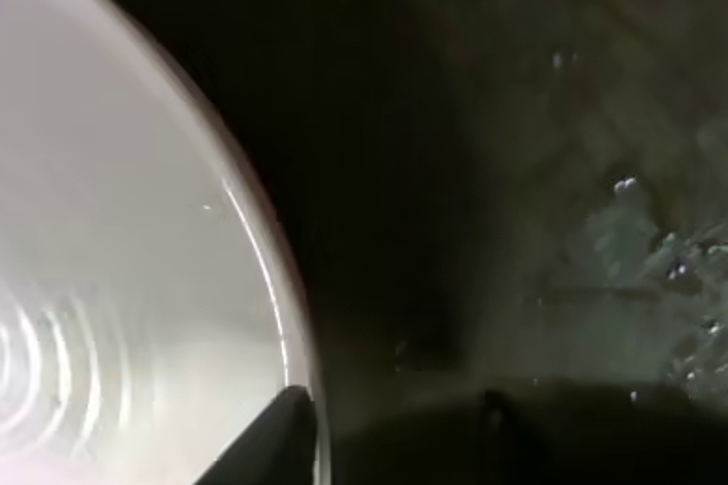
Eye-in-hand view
whats the distance to the plate at (4,219) from the gripper fingers
Roughly is fine. Spell it out. -> eighty-eight millimetres
How far sideways, vertically and forward or back is the wet tray at (695,144) from the tool tip? Roughly is fine. Spell it out. -> right: forty-six millimetres, up: forty millimetres, forward: fifteen millimetres
